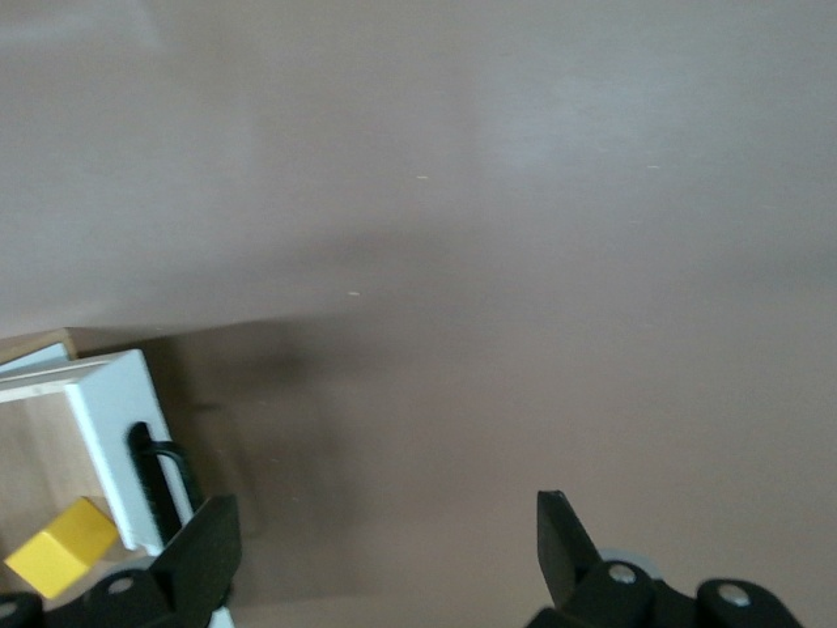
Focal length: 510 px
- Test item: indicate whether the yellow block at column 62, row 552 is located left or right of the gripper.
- From what I can see, left.
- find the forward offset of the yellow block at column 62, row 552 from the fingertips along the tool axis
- 0.25 metres forward.
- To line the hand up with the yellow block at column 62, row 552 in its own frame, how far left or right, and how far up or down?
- It's 0.30 metres left and 0.17 metres down.
